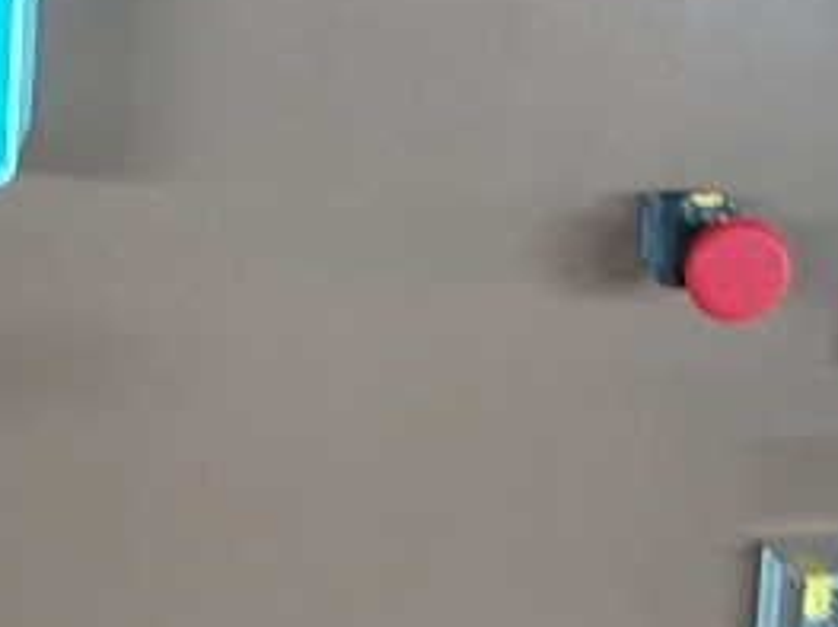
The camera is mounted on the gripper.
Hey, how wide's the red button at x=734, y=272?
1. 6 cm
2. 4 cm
2. 4 cm
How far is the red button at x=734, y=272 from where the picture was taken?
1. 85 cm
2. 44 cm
2. 44 cm
